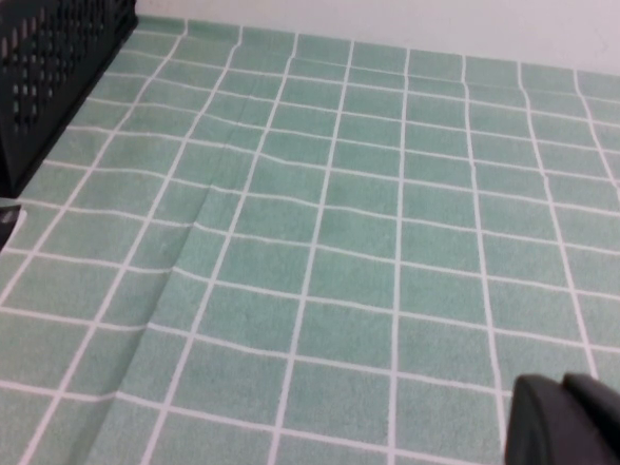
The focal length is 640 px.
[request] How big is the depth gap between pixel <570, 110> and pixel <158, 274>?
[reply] 196 mm
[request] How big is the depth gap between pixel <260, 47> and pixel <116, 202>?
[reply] 179 mm
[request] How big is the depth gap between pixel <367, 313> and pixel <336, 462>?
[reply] 66 mm
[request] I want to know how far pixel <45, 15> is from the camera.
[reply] 374 mm
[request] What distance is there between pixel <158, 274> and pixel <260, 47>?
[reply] 286 mm
